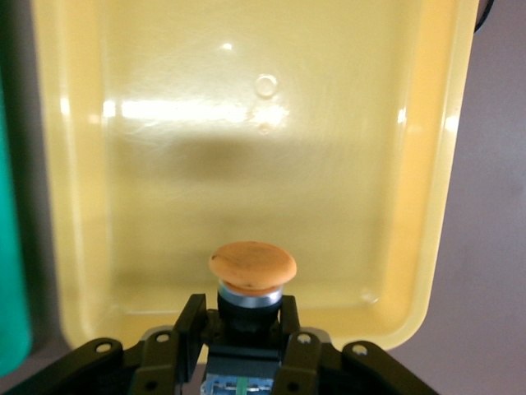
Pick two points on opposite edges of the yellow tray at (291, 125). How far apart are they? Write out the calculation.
Physical size ≈ 26.5 cm
Edges: (49, 174), (449, 174)
Size in the image = 449 − 49 = 400 px
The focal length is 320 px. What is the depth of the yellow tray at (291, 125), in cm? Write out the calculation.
Depth = focal length × physical size ÷ size in the image = 320 × 26.5 ÷ 400 = 21.2 cm
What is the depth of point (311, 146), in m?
0.24
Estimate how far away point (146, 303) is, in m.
0.24
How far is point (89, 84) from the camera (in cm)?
19.4
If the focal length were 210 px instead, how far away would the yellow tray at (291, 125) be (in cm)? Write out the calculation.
Depth = focal length × physical size ÷ size in the image = 210 × 26.5 ÷ 400 = 13.9 cm
